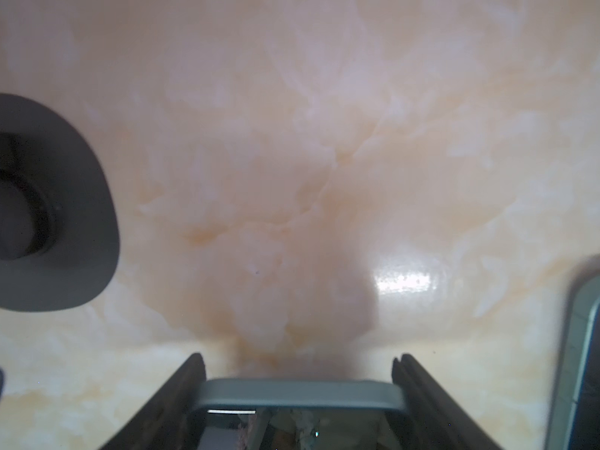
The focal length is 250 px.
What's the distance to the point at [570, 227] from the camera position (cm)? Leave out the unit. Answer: 10.1
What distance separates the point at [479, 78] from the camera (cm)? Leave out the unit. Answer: 8.9
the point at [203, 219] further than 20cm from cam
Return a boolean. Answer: false
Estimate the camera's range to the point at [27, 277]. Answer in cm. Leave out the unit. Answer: 10.7
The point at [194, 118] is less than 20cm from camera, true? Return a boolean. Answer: true
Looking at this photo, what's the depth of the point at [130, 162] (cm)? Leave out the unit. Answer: 9.6
